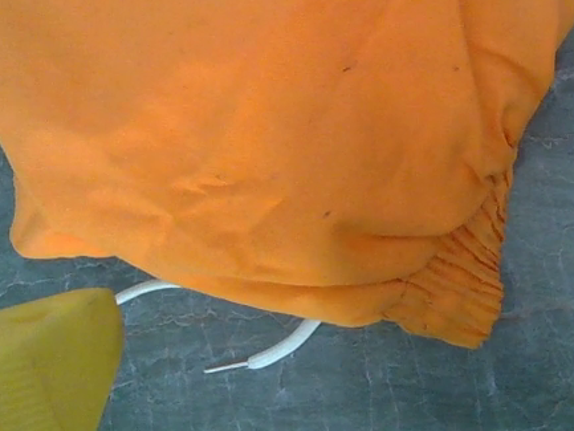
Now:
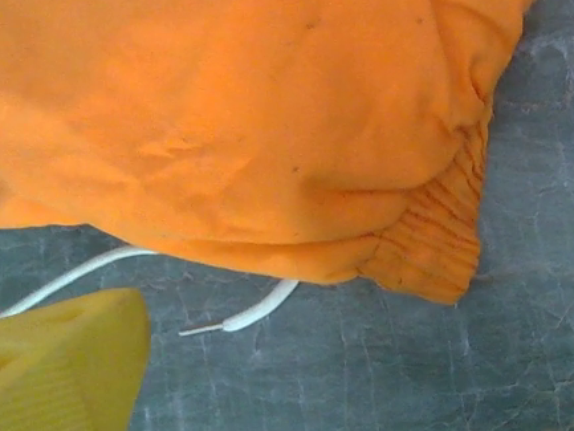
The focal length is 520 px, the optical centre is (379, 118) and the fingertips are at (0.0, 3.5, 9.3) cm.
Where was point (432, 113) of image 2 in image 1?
[464, 161]
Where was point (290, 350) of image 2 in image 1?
[315, 389]
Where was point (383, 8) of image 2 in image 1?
[420, 54]
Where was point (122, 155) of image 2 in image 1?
[156, 189]
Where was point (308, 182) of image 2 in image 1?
[338, 226]
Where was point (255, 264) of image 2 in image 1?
[280, 303]
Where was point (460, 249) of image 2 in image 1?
[484, 294]
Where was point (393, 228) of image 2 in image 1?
[420, 274]
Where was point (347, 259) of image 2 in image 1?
[374, 303]
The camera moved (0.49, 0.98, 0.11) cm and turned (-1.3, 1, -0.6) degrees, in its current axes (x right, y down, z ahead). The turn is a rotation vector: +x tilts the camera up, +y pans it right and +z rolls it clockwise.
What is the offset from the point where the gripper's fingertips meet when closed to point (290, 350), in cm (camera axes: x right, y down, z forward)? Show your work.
In image 1: (315, 389)
Lens distortion: small
With the camera's turn undone = (315, 389) rotated by (1.3, -1, 0.6) degrees = (304, 374)
Disparity in y = 374 - 350 = 24 px
Pixels from centre = 374 - 118 = 256 px
Depth = (focal length * move down - pixels from centre * move ahead) / disparity = (520 * 0.98 - 256 * 0.11) / 24 = (509.6 - 28.16) / 24 = 481.44 / 24 = 20.1 cm
Right of the camera = (x - centre x) * depth / focal length = (290 - 379) * 20.1 / 520 = -3.4 cm
Down from the camera = (y - centre y) * depth / focal length = (350 - 118) * 20.1 / 520 = 9.0 cm
From the fingertips = (right, down, depth) - fingertips = (-3.4, 9.0, 20.1) - (0.0, 3.5, 9.3) = (-3.4, 5.5, 10.8) cm
If I closed now, would that point be between the fingertips? no
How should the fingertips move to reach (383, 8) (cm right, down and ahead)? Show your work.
In image 1: (420, 54)
Lens distortion: small
With the camera's turn undone = (420, 54) rotated by (1.3, -1, 0.6) degrees = (412, 42)
Disparity in y = 42 - 8 = 34 px
Pixels from centre = 42 - 118 = -76 px
Depth = (focal length * move down - pixels from centre * move ahead) / disparity = (520 * 0.98 - (-76) * 0.11) / 34 = (509.6 - (-8.36)) / 34 = 517.96 / 34 = 15.2 cm
Right of the camera = (x - centre x) * depth / focal length = (383 - 379) * 15.2 / 520 = 0.1 cm
Down from the camera = (y - centre y) * depth / focal length = (8 - 118) * 15.2 / 520 = -3.2 cm
From the fingertips = (right, down, depth) - fingertips = (0.1, -3.2, 15.2) - (0.0, 3.5, 9.3) = (0.1, -6.7, 5.9) cm
If I closed now, would that point be between the fingertips? no
